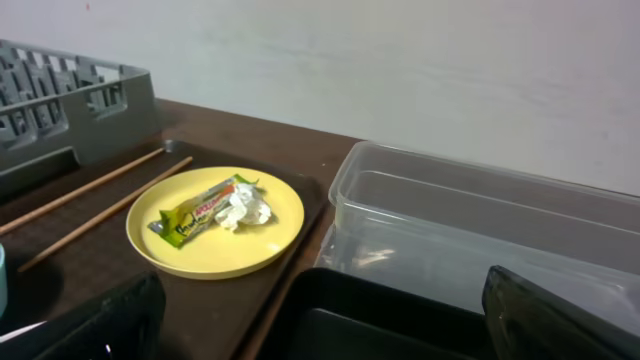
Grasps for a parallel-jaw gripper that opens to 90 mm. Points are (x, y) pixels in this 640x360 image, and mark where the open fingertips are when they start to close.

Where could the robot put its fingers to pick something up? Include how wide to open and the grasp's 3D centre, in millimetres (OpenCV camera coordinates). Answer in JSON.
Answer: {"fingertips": [[152, 292], [187, 257]], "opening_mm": 46, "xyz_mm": [-135, 88, 298]}

